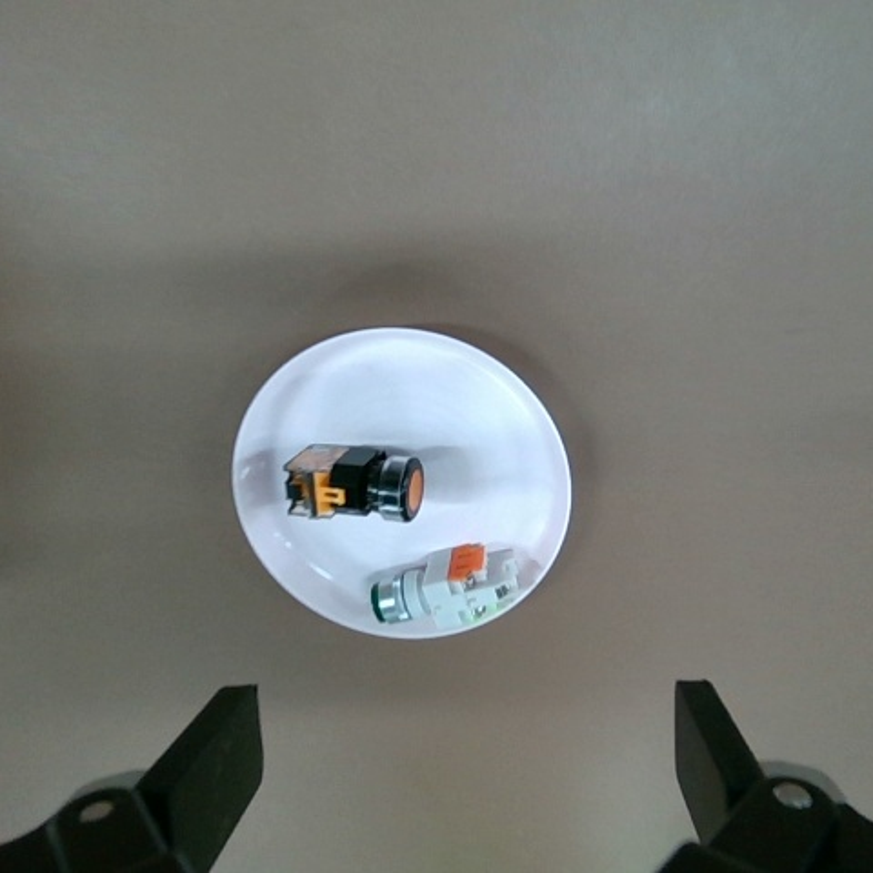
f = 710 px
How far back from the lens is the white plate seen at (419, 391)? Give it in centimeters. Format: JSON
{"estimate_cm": 37.7}
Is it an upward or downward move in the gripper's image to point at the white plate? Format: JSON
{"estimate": "up"}
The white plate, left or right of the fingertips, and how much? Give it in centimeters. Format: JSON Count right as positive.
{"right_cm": -3.7}
